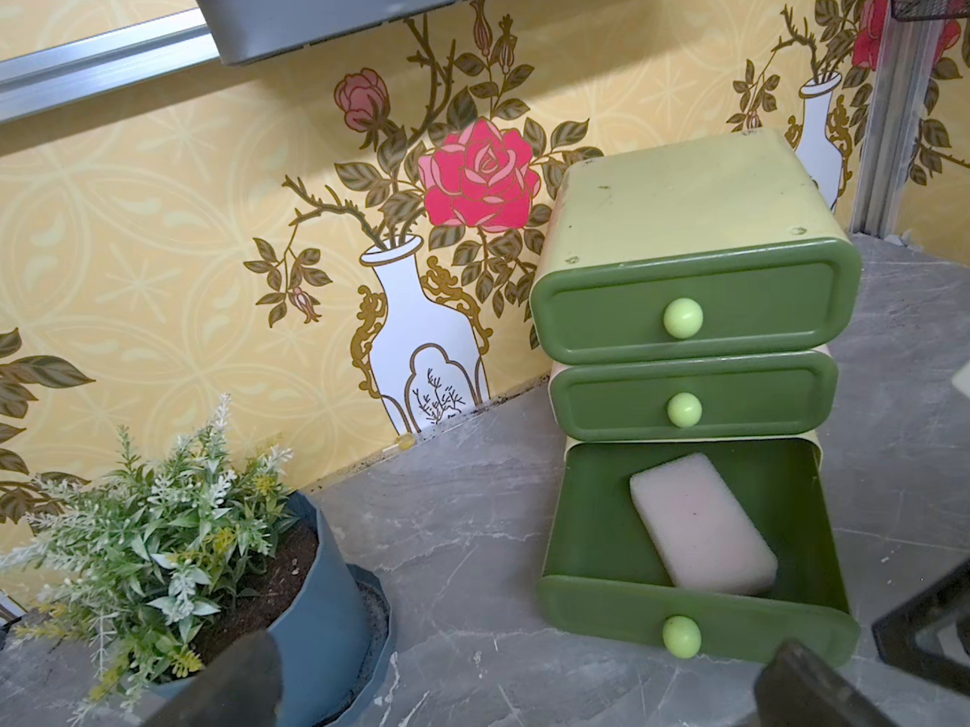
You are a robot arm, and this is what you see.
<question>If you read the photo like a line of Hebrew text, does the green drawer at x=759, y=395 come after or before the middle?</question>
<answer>before</answer>
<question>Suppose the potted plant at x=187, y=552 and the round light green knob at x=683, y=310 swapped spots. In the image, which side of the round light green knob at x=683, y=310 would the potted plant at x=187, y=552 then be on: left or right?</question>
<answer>right</answer>
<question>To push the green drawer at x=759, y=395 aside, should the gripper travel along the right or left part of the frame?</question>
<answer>right</answer>
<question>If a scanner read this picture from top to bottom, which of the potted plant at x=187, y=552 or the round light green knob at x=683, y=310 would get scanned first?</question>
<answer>the round light green knob</answer>
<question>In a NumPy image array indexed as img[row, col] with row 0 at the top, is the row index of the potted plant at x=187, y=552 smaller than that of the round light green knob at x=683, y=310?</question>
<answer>no</answer>
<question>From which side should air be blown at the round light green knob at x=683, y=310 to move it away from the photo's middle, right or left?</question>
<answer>left</answer>
